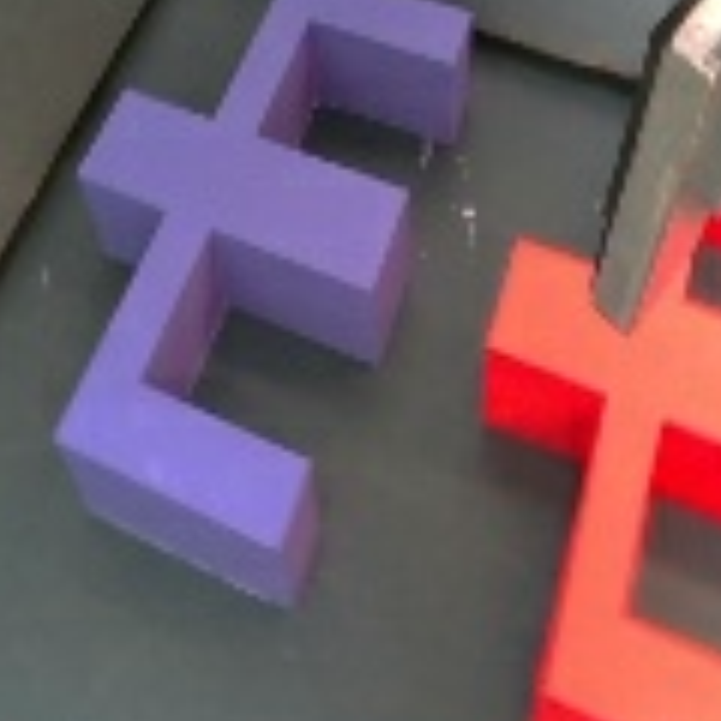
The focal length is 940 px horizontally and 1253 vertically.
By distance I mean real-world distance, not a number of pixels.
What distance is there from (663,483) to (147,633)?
14.6 centimetres

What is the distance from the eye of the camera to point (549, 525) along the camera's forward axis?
0.883ft

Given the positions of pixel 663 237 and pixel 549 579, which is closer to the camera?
pixel 663 237

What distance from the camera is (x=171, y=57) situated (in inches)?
13.92

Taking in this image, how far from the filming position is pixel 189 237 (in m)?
0.279

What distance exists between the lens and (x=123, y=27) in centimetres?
34.8

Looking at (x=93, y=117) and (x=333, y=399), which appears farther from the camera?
(x=93, y=117)

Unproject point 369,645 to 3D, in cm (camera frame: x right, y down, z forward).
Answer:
(0.2, 5.7, 25.8)

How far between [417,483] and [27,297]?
13.7 cm

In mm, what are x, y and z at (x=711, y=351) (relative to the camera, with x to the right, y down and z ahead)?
(95, -2, 254)

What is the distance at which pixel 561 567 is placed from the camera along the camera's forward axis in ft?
0.866

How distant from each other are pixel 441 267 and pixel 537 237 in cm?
3.3

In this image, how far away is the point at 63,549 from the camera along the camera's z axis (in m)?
0.273

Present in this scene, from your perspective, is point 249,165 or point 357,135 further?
point 357,135

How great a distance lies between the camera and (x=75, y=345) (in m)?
0.302

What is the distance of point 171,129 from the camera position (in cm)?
29.7

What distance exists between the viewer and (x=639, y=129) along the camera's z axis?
0.123m

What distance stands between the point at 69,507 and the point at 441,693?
0.114 metres

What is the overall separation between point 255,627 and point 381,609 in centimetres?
3.4

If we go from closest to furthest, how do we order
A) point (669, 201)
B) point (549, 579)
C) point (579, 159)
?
point (669, 201) < point (549, 579) < point (579, 159)

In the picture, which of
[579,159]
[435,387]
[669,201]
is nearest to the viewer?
[669,201]

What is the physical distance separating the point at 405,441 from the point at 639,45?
0.457 feet

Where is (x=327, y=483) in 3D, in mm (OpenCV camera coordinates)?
(-10, 26, 278)
